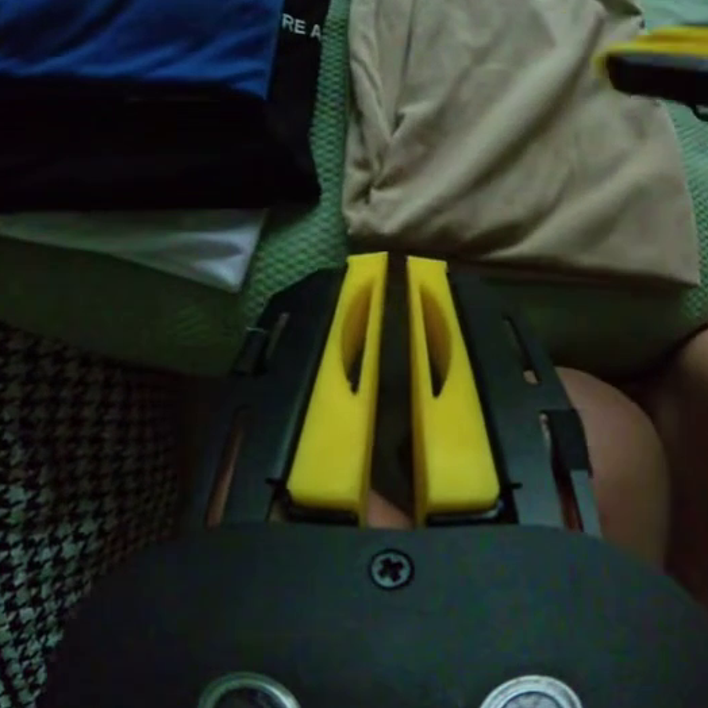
Determine whether the surface at (431, 104) is positioned at a distance of less than 0.5 m from the camera. (yes/no) -> yes
How far is the surface at (627, 210) away from the surface at (506, 222)? A rough figure will do. -> ~0.13 m
what is the distance from camera to the surface at (638, 235) minus the distance to the surface at (250, 18)
A rough figure will do. -> ~0.06 m
